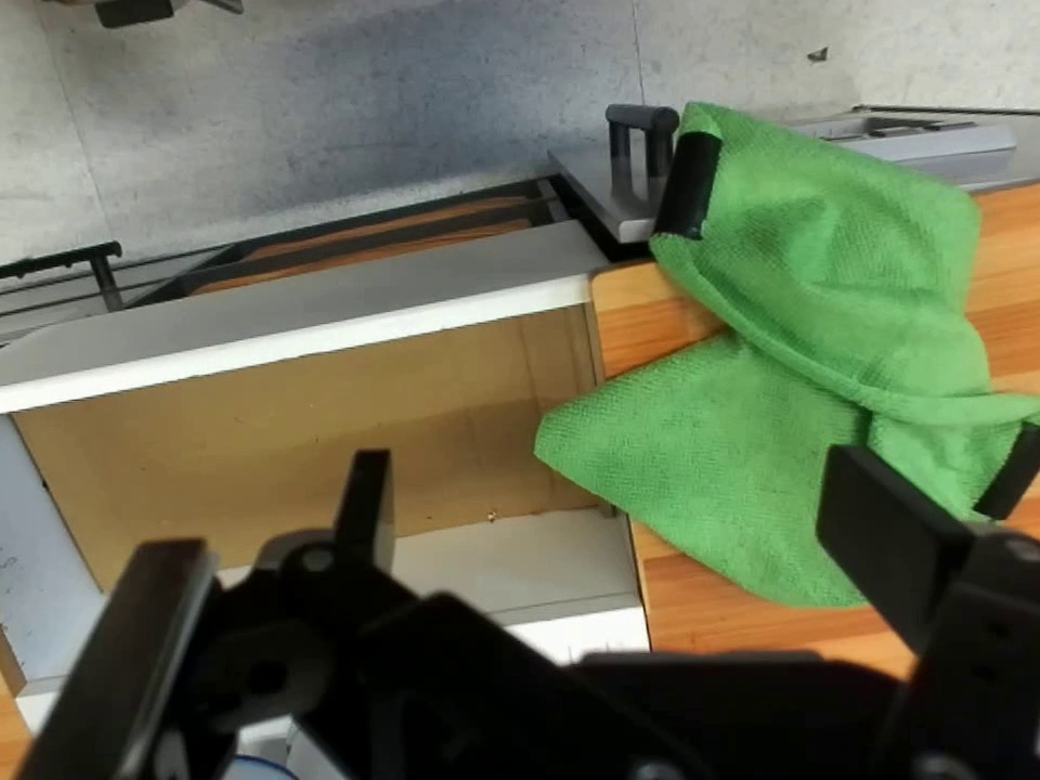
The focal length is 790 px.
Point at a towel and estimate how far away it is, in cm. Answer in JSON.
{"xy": [822, 326], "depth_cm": 31.4}
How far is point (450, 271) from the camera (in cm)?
44.4
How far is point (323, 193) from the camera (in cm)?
93.3
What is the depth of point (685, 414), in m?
0.351
